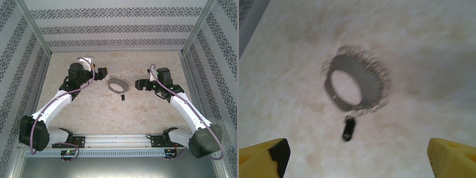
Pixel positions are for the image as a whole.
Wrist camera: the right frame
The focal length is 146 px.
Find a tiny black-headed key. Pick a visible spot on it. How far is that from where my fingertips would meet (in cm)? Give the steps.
Where the fingertips would meet: pixel (358, 145), depth ≈ 9.3 cm
Tiny black-headed key: pixel (348, 129), depth ≈ 29.6 cm
Forward = object depth − fingertip depth = 29.6 − 9.3 = 20.3 cm
Right of the fingertips ≈ -1.8 cm
Down from the fingertips ≈ 4.5 cm
Distance = √(forward² + right² + down²) = √(20.3² + (-1.8)² + 4.5²) = 20.9 cm
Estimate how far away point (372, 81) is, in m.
0.31
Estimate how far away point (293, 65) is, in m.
0.45
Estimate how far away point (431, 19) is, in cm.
30.0
